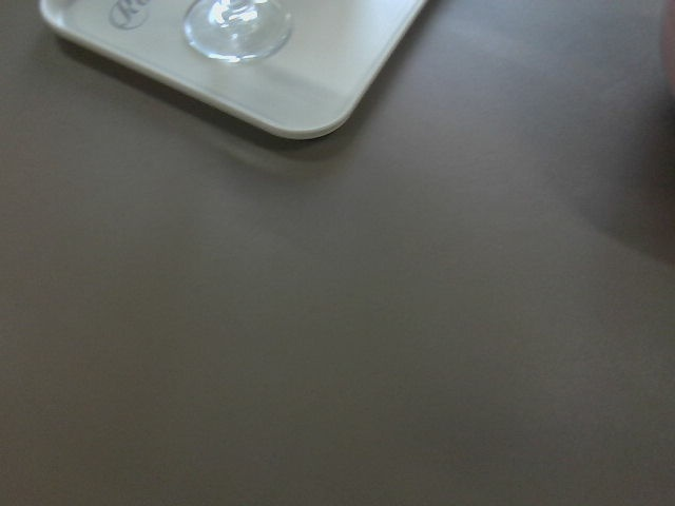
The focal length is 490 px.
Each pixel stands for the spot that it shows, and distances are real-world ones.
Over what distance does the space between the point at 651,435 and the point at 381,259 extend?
0.482 feet

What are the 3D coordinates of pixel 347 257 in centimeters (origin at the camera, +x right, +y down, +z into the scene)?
(0.5, 0.1, 25.9)

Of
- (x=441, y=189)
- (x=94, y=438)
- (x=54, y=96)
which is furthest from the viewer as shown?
(x=54, y=96)

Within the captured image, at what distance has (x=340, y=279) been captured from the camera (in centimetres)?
25.3

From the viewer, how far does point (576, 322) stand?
243mm

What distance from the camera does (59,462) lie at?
0.203 metres

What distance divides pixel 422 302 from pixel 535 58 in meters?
0.195

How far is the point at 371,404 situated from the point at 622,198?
0.178 meters

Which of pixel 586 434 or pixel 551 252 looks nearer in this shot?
pixel 586 434

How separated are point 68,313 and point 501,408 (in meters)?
0.210

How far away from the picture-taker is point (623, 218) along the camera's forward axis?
0.264 metres

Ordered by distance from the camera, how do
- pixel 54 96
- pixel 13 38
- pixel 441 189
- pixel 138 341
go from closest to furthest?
pixel 138 341, pixel 441 189, pixel 54 96, pixel 13 38

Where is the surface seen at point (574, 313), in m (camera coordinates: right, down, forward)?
(0.118, 0.029, 0.245)

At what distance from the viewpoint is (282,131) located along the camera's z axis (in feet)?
0.922

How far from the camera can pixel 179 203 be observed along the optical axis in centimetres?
26.9

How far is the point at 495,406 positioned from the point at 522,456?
23 mm

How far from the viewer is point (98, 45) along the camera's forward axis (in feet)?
1.013

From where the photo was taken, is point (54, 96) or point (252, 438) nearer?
point (252, 438)

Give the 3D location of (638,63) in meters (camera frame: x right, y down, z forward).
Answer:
(0.196, -0.125, 0.318)

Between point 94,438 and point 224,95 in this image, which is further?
point 224,95

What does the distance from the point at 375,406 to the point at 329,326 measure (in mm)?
44

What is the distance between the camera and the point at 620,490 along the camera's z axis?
0.672 feet

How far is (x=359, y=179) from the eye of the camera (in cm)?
28.2
